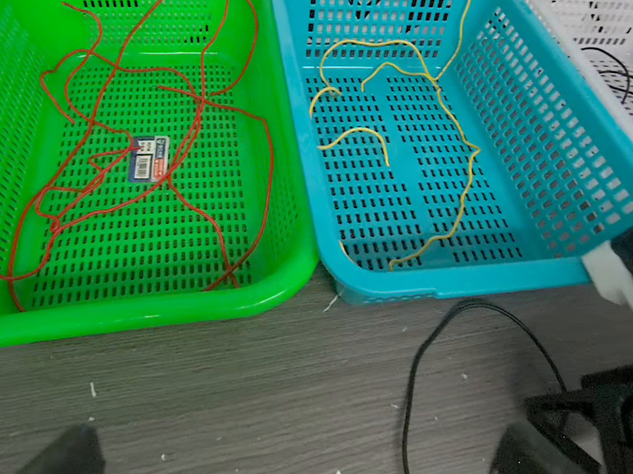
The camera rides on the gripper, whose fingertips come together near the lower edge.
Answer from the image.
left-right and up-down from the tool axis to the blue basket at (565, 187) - Right 246 mm, down 58 mm
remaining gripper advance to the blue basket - 279 mm
